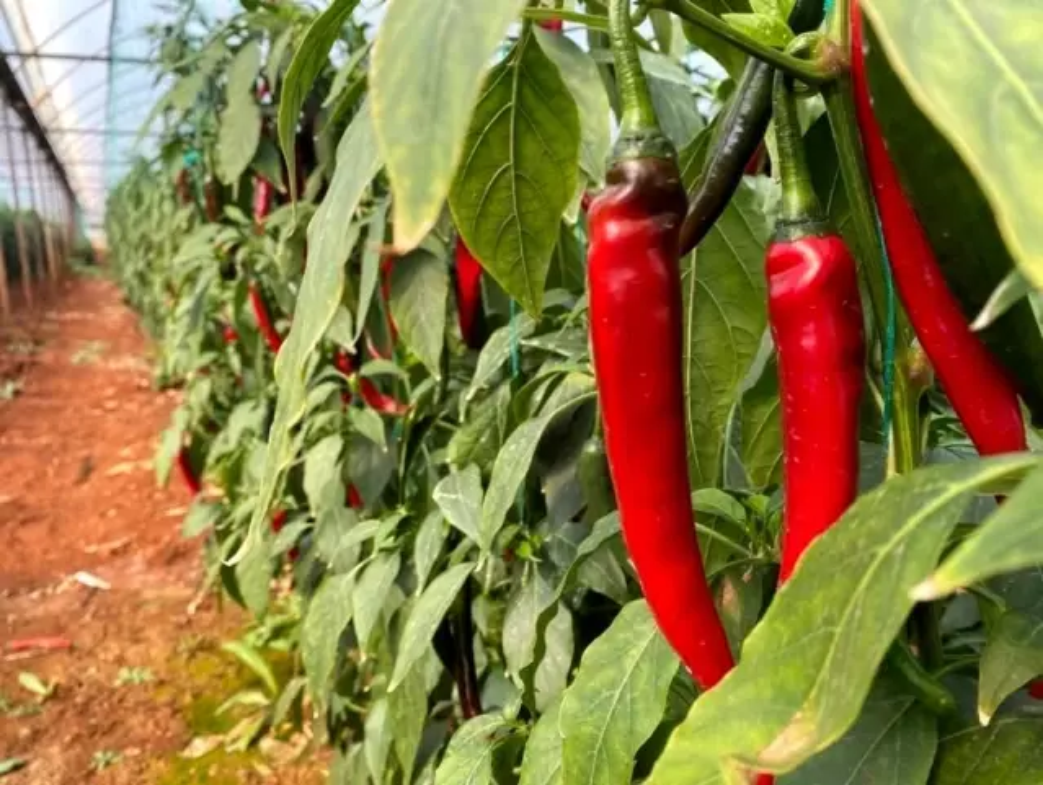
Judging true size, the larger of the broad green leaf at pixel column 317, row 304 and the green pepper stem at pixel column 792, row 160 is the broad green leaf.
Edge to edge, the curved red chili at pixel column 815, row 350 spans 2.3 cm.
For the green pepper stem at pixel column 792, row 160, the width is 0.8 cm.
